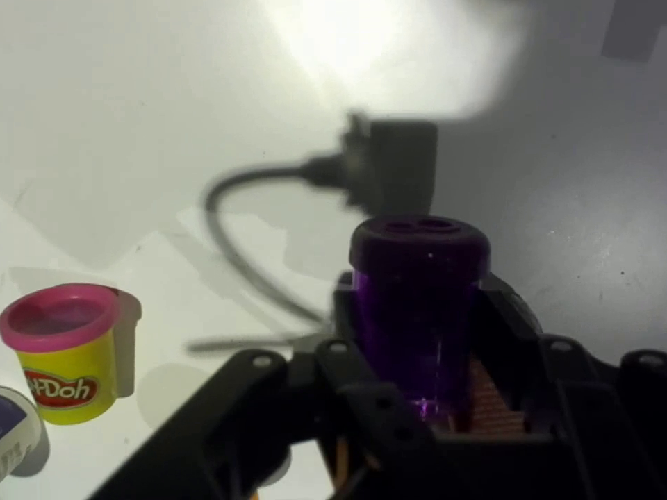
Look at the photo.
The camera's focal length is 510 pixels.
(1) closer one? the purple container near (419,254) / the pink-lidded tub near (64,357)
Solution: The purple container
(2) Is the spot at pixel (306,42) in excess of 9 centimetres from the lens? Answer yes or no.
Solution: Yes
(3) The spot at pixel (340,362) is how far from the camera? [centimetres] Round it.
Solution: 12 centimetres
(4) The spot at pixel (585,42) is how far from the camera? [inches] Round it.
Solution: 8 inches
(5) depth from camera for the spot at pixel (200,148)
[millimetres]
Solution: 236 millimetres
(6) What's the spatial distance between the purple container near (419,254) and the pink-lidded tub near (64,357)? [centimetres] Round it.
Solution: 17 centimetres
